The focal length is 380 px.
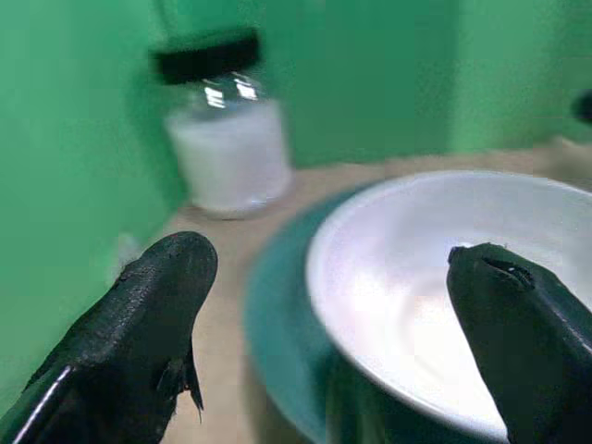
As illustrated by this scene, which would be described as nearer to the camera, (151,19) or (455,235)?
(455,235)

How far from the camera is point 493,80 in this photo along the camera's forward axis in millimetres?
342

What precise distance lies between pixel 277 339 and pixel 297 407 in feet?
0.13

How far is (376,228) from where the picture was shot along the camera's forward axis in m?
0.21

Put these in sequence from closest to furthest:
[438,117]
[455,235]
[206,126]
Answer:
[455,235] < [206,126] < [438,117]

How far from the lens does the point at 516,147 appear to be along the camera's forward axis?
1.221 ft

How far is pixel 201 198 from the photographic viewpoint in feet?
1.15

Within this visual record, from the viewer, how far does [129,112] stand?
11.93 inches

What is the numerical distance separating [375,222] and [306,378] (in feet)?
0.30

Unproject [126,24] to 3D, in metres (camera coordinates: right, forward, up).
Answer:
(-0.139, 0.303, 0.161)

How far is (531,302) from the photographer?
0.07 meters

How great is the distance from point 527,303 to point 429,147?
1.116 feet

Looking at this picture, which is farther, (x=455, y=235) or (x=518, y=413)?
(x=455, y=235)

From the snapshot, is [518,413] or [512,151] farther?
[512,151]

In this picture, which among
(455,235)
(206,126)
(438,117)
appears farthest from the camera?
(438,117)

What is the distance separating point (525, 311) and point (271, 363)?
14.5 centimetres

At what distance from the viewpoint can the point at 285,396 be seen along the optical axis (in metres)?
0.18

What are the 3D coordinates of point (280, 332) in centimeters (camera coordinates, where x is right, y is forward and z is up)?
(-1.0, 20.5, -5.9)

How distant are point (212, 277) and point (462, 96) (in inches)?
13.24

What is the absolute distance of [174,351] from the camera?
7.6 centimetres

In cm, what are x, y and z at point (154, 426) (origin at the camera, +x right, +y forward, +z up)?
(-2.7, 7.0, -3.8)

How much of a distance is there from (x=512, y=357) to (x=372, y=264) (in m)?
0.13

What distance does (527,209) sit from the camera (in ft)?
0.67
